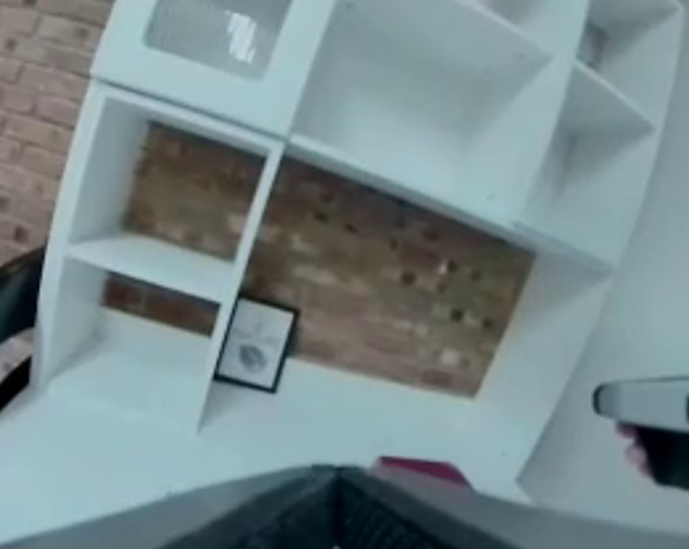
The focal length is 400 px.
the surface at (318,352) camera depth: 976 mm
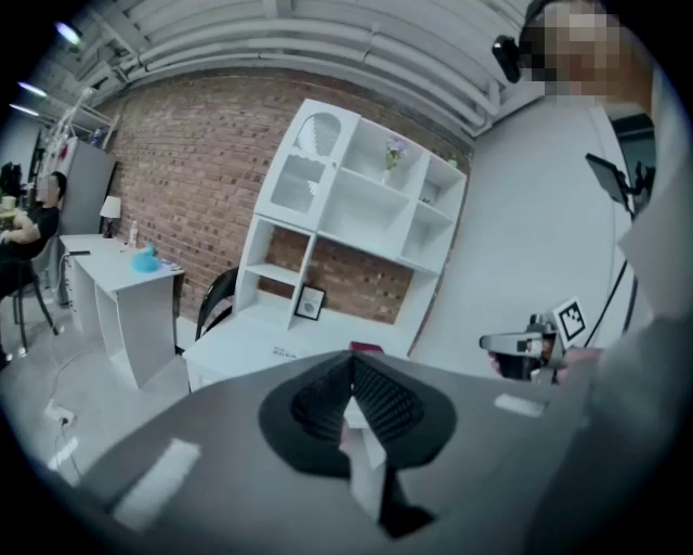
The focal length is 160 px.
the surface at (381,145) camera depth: 817 mm
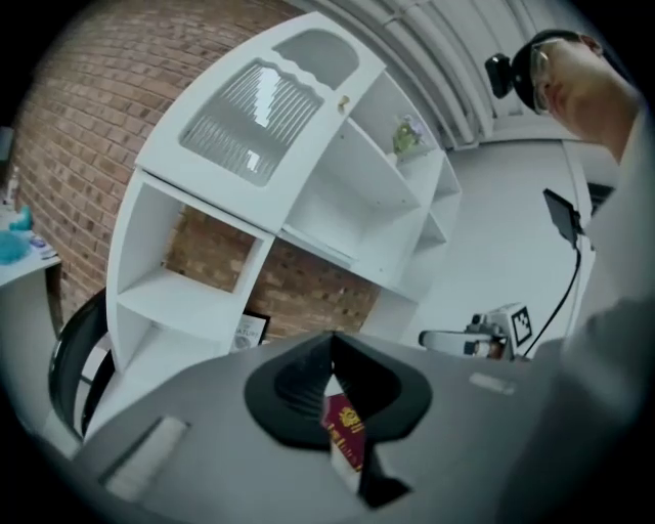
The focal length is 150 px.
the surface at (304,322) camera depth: 733 mm
